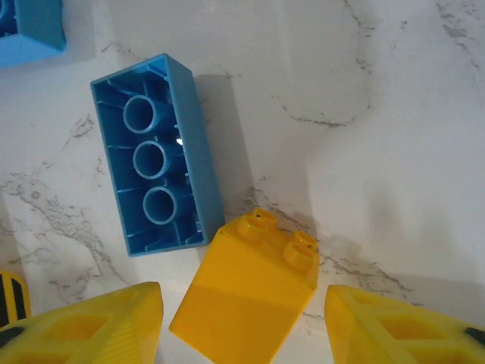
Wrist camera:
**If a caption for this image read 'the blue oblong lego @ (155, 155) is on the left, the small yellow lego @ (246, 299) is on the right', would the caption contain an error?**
no

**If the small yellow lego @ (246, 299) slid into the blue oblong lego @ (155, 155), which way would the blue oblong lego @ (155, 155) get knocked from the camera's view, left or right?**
left

